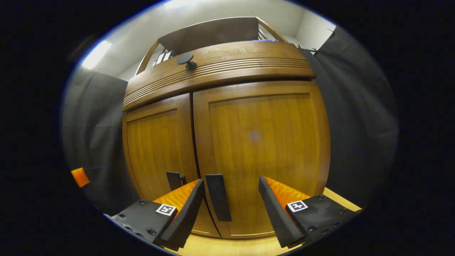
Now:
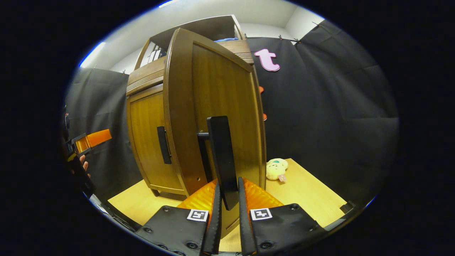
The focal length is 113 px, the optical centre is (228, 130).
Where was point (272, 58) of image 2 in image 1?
hidden
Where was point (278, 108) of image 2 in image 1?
hidden
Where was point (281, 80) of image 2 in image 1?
hidden
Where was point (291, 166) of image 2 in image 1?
hidden
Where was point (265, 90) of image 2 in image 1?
hidden
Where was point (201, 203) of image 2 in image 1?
on the gripper
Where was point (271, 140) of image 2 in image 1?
hidden
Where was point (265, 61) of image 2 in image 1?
hidden
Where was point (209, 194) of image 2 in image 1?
on the gripper
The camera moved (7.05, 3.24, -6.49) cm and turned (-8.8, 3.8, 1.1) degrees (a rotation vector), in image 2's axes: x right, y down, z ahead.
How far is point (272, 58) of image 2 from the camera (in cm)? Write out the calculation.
In image 1: hidden, so can't triangulate
Depth: about 80.8 cm
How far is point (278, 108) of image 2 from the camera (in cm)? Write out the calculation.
In image 1: hidden, so can't triangulate
Depth: about 86.8 cm
